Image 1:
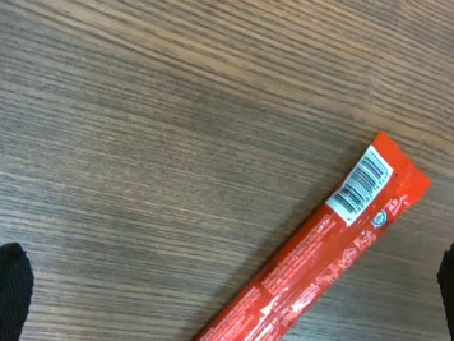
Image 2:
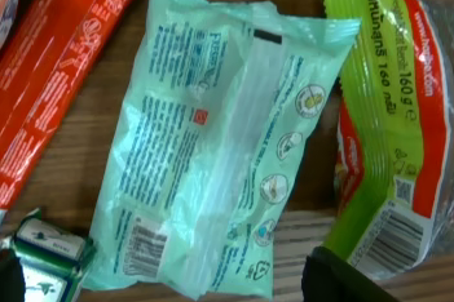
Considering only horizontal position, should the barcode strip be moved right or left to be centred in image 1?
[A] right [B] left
B

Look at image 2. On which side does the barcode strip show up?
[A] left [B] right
A

